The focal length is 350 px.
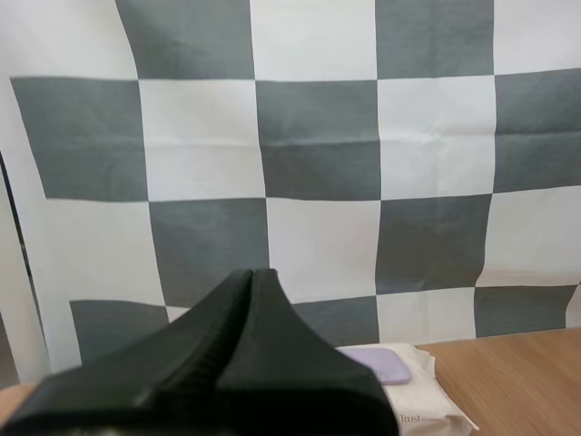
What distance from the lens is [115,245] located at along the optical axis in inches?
18.65

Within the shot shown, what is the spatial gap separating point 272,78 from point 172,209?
8.34 inches

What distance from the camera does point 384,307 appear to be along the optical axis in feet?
1.730

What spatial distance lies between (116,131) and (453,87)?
1.423ft

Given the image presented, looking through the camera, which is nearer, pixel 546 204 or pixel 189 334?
pixel 189 334

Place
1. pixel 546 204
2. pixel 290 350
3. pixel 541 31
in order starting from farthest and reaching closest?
pixel 546 204
pixel 541 31
pixel 290 350

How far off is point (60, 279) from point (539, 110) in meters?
0.684

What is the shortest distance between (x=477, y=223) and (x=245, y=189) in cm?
32.4

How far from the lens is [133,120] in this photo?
0.441m

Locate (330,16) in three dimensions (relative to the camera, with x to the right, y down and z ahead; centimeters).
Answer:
(4.2, -24.6, 43.1)

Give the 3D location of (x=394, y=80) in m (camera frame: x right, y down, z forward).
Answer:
(0.124, -0.174, 0.448)

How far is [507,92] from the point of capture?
45.4cm

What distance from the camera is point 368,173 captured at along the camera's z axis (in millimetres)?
463

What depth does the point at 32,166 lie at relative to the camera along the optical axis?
0.443 m

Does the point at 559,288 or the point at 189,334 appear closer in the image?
the point at 189,334

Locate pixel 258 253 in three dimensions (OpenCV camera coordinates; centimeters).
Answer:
(-5.4, 5.2, 49.4)

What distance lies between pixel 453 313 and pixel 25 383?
63.5 cm

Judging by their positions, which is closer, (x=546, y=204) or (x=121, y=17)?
(x=121, y=17)

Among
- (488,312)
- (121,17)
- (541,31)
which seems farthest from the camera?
(488,312)

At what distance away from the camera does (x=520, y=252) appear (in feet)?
1.674

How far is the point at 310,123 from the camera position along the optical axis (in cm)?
44.5

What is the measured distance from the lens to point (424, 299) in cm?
53.2

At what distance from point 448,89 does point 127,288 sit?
1.667 feet
